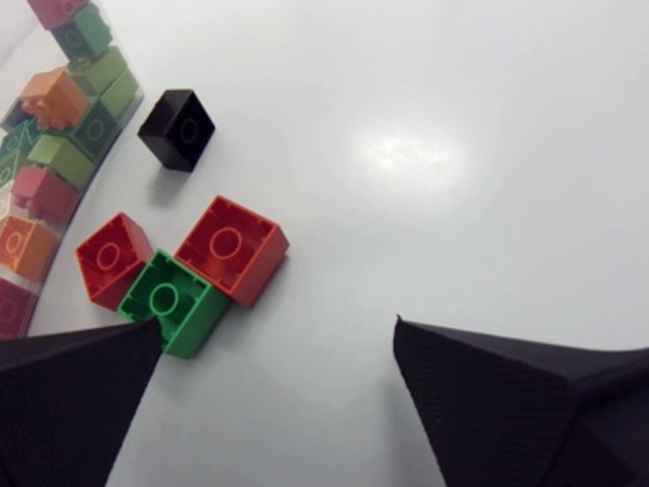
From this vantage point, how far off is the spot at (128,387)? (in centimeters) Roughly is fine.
Looks like 8 cm.
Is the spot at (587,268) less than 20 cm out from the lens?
yes
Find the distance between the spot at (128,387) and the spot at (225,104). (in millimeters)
It comes to 171 mm.
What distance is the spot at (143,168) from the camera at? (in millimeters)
Approximately 192 mm.
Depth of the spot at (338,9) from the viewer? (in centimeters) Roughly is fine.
23 cm.
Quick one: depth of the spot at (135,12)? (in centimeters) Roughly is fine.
I'd estimate 29 cm.
